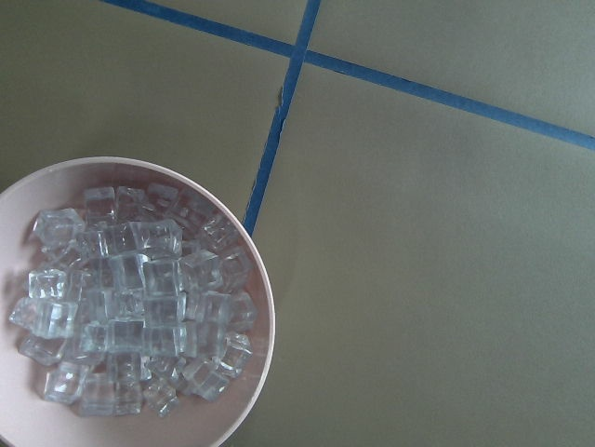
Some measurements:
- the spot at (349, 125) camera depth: 35 centimeters
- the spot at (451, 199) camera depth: 35 centimeters
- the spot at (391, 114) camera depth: 35 centimeters
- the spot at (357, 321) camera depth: 36 centimeters
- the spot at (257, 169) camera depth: 35 centimeters
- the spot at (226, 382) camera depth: 31 centimeters
